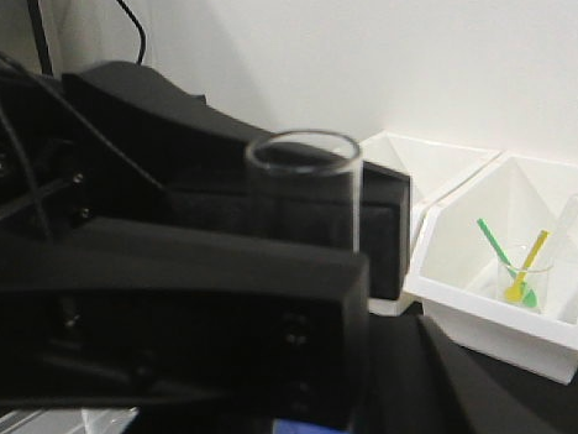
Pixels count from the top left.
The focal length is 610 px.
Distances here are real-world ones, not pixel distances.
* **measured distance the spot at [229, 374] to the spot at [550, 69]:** 24.8 inches
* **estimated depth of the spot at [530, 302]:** 23.0 inches
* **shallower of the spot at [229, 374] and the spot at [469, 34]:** The spot at [229, 374]
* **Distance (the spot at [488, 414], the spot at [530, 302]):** 21.6 inches
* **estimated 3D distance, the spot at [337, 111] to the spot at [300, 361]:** 29.5 inches
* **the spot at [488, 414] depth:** 3.1 inches
